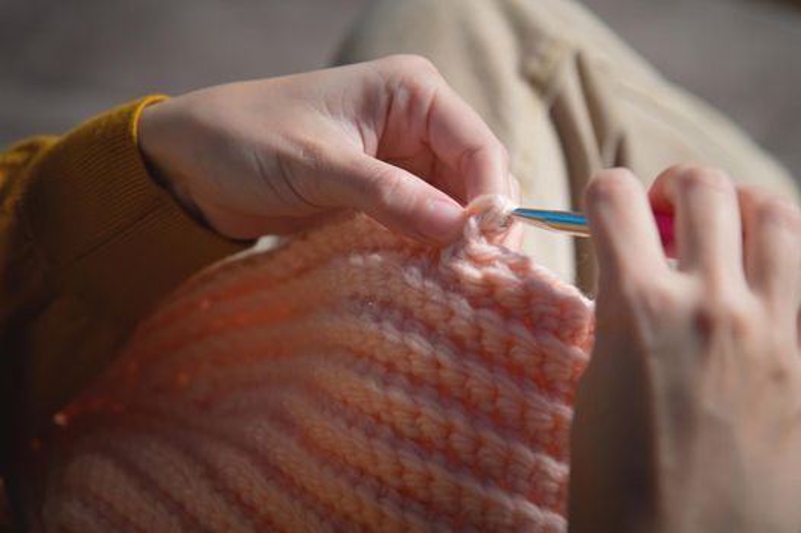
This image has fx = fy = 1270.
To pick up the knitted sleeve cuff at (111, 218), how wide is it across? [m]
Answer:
About 0.090 metres.
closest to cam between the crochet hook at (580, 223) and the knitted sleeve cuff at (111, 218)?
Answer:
It's the crochet hook.
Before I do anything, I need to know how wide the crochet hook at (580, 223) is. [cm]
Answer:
About 0.8 centimetres across.
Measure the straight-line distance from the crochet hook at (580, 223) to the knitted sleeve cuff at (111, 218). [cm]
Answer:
Straight line: 24.0 centimetres.
